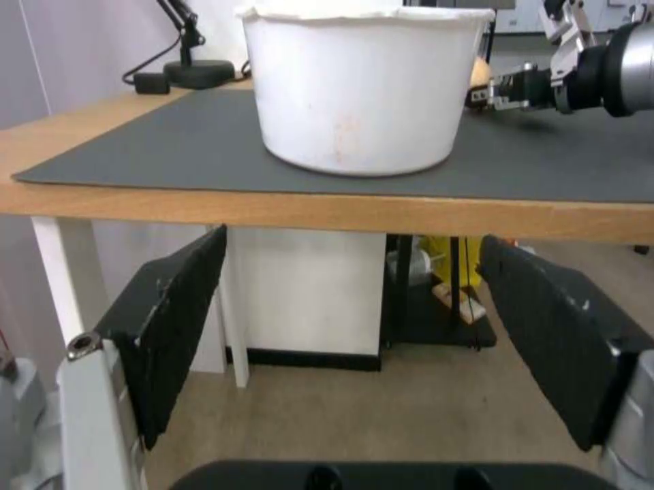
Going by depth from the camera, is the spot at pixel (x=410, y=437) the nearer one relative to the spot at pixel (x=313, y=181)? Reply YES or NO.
NO
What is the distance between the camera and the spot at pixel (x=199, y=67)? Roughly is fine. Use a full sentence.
As far as I can tell, the spot at pixel (x=199, y=67) is 68 cm from the camera.
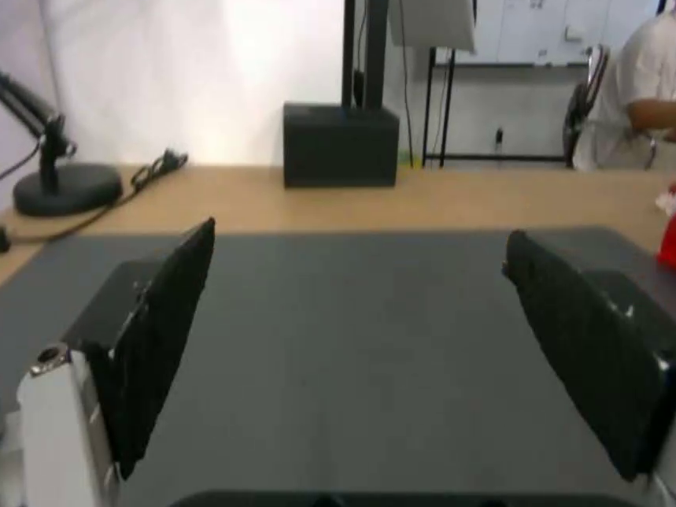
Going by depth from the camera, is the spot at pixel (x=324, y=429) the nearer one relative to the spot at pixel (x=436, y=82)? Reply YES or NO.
YES
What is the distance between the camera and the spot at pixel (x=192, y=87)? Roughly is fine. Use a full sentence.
As far as I can tell, the spot at pixel (x=192, y=87) is 72 cm from the camera.
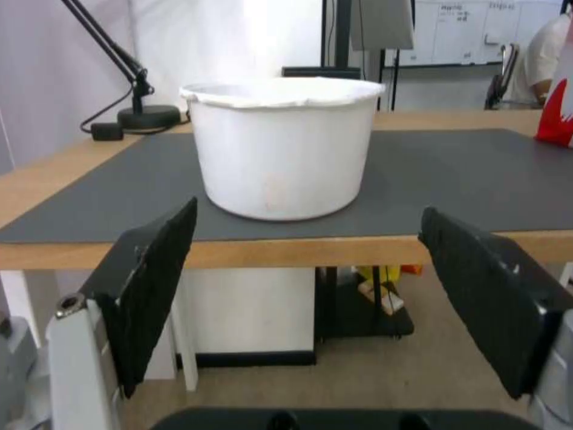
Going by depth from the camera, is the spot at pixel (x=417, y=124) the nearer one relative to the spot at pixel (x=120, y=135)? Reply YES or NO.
NO
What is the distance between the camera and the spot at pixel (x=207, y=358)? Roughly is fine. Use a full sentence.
As far as I can tell, the spot at pixel (x=207, y=358) is 119 cm from the camera.
